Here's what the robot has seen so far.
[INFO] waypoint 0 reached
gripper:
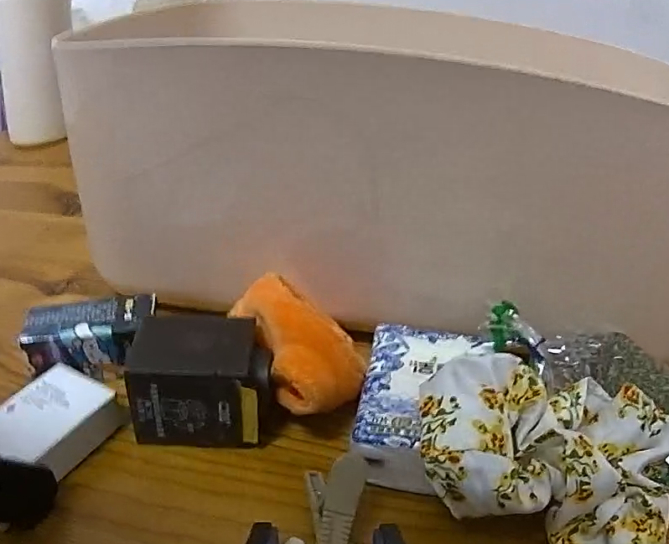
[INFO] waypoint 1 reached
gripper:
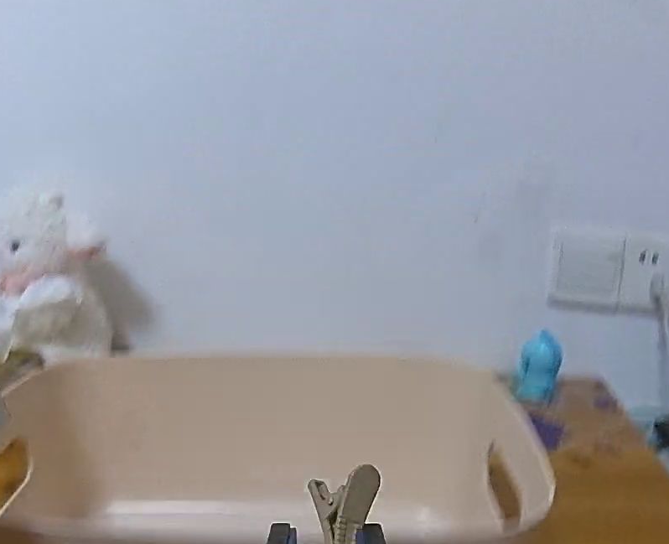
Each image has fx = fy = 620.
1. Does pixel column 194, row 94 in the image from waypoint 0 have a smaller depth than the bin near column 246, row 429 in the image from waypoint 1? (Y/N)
Y.
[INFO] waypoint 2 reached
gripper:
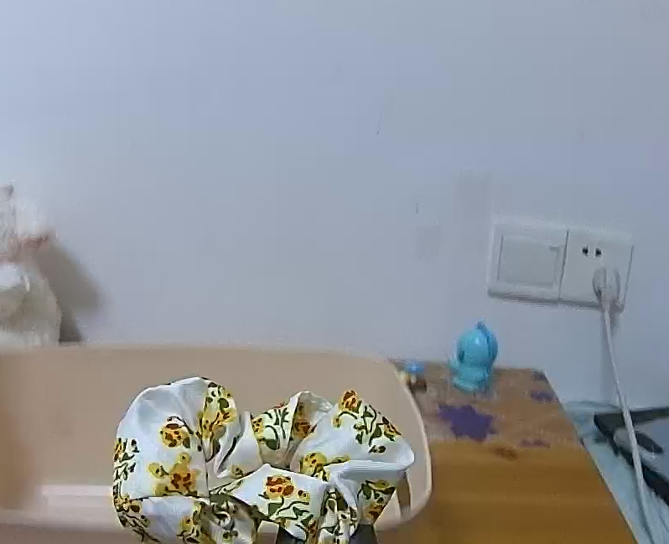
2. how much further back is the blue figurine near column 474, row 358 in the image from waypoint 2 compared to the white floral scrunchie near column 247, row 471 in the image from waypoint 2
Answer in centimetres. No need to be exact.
Approximately 51 cm.
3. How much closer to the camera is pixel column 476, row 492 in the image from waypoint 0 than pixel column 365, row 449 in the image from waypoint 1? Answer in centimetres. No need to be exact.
26 cm.
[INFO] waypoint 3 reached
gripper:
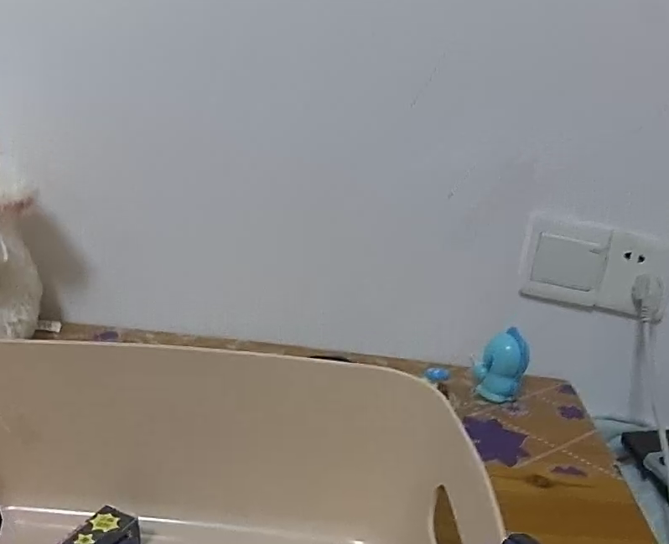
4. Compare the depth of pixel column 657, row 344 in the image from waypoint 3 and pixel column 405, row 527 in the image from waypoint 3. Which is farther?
Pixel column 657, row 344 in the image from waypoint 3.
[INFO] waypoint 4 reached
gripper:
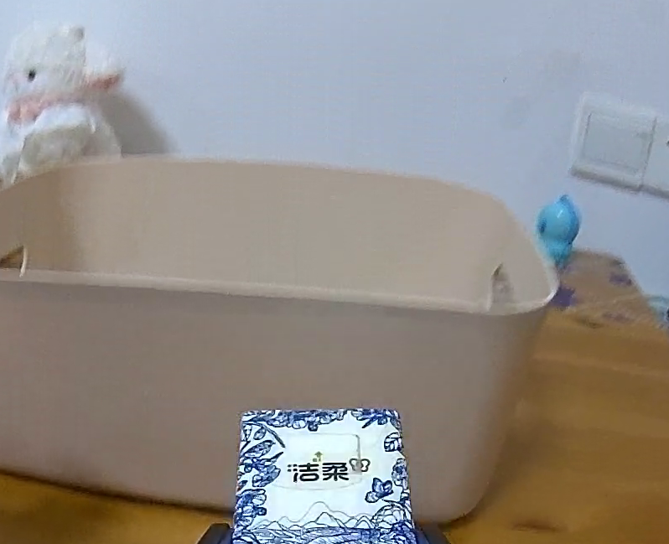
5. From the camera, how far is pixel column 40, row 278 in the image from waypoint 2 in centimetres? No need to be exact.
Approximately 69 cm.
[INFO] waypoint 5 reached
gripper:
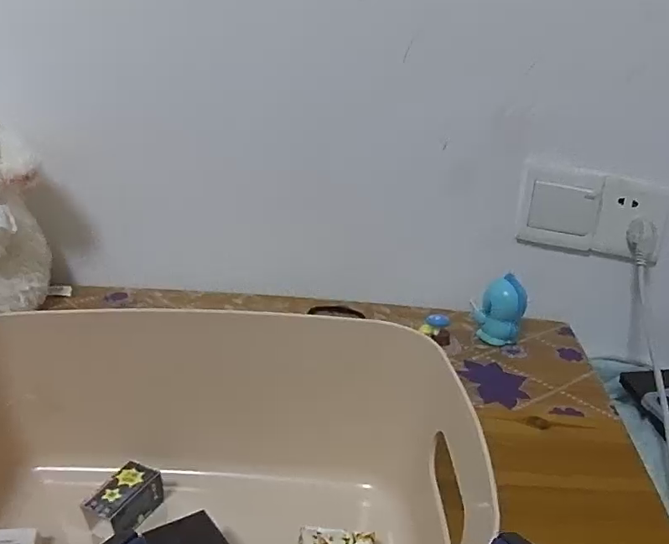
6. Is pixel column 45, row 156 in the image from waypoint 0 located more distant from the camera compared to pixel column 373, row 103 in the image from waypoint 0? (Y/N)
Y.
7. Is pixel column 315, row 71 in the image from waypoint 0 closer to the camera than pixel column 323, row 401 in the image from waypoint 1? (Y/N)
Y.
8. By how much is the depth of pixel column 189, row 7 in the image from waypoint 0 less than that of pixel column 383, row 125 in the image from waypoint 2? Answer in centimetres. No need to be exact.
33 cm.
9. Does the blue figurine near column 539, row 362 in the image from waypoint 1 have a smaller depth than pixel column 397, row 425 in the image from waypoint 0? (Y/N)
N.
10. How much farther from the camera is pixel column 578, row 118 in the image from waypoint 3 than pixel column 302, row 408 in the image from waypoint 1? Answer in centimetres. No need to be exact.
18 cm.
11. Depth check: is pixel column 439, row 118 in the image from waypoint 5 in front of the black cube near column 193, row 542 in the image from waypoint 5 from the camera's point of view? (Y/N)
N.
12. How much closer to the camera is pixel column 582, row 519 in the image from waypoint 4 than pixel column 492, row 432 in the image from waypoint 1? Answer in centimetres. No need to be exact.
7 cm.
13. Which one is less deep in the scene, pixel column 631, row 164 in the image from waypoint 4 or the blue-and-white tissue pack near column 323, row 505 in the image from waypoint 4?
The blue-and-white tissue pack near column 323, row 505 in the image from waypoint 4.
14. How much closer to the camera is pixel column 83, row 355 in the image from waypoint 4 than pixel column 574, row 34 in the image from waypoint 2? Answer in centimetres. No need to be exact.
42 cm.
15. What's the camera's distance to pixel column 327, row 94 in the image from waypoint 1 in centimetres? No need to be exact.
Approximately 68 cm.
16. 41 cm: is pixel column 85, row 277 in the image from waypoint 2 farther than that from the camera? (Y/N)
Y.
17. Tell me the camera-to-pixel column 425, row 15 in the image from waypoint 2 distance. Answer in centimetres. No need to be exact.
Approximately 66 cm.
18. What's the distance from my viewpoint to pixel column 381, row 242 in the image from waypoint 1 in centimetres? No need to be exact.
Approximately 71 cm.
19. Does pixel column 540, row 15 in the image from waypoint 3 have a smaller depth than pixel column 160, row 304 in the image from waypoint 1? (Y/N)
Y.
